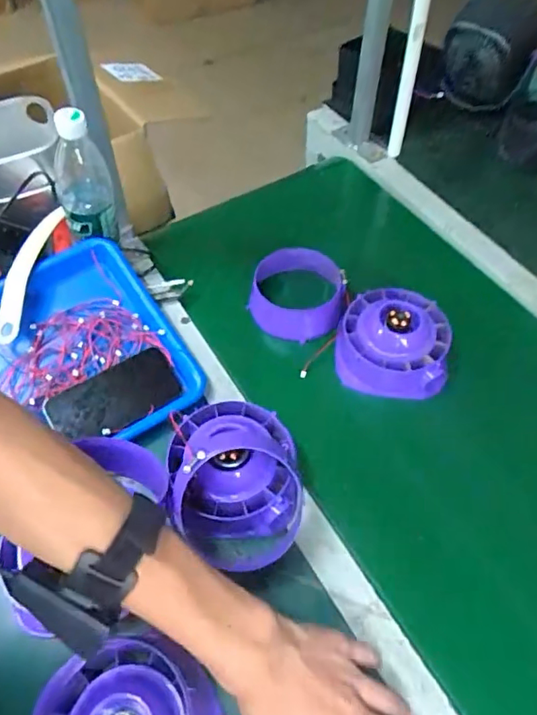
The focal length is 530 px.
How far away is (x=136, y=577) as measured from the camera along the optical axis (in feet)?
1.036

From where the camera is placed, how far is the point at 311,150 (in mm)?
1006

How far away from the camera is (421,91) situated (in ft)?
2.693

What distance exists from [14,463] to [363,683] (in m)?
0.293

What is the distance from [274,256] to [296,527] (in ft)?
1.233

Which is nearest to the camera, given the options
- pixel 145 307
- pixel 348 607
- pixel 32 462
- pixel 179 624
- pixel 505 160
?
pixel 32 462

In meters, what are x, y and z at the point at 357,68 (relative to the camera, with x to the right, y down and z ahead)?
(0.161, -0.523, 0.955)

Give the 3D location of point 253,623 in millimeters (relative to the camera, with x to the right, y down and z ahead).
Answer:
(-9, 168, 340)

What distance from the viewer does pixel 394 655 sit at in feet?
1.578

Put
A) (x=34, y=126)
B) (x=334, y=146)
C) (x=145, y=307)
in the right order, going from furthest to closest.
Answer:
(x=334, y=146)
(x=34, y=126)
(x=145, y=307)

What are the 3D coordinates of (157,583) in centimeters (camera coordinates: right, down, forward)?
(-6.6, 13.5, 32.0)

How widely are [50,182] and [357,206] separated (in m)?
0.458

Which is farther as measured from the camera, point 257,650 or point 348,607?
point 348,607

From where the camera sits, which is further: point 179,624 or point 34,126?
point 34,126

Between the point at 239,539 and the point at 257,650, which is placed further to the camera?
the point at 239,539

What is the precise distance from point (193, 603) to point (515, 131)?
0.858 metres

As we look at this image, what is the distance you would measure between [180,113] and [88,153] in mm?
413

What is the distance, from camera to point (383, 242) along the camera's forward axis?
0.839m

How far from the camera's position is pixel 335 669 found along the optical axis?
371 millimetres

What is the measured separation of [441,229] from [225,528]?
1.709ft

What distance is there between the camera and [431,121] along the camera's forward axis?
0.850 m

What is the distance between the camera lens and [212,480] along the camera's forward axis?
51.7 cm

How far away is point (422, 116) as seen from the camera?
84.5cm
